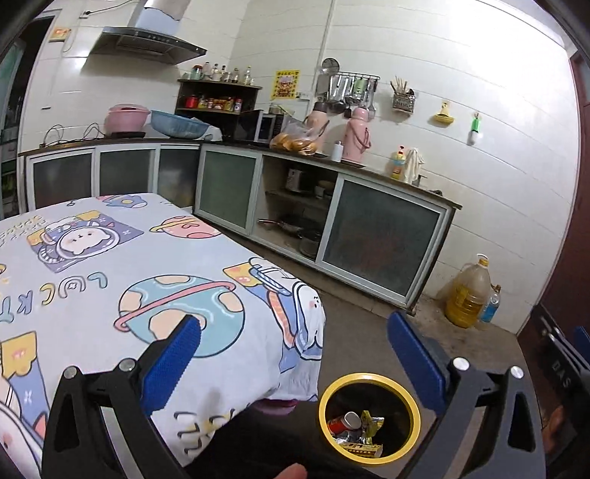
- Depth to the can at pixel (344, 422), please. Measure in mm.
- Around 515 mm.
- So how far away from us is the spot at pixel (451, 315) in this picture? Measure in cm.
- The spot at pixel (451, 315) sits about 130.9 cm away.
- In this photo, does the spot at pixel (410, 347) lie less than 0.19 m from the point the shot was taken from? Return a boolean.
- true
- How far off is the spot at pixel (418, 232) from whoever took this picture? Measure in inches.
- 42.0 in, roughly.
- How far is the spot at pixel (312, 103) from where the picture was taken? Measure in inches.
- Looks like 67.9 in.
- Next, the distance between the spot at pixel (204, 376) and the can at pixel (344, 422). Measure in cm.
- About 55.1 cm, straight-line.
